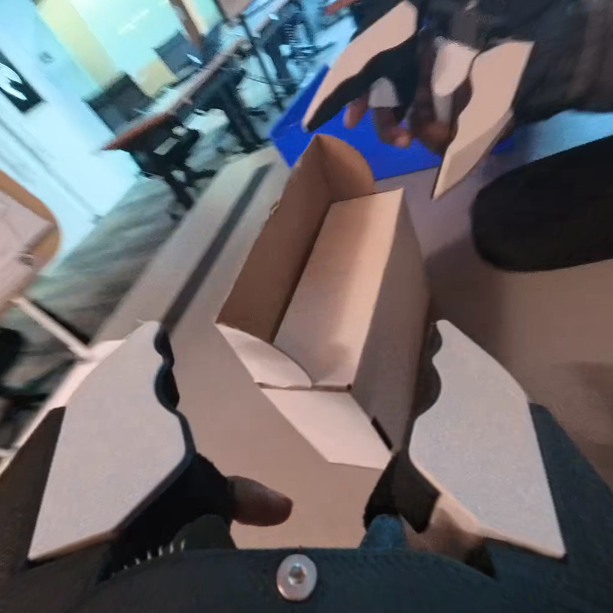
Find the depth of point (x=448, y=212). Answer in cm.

36.5 cm

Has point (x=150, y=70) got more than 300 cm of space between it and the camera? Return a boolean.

true

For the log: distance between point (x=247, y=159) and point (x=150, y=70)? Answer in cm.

522.0 cm

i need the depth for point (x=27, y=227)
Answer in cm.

37.5 cm

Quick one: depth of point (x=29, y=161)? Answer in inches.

162.4 in

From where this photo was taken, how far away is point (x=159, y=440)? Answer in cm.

7.2 cm

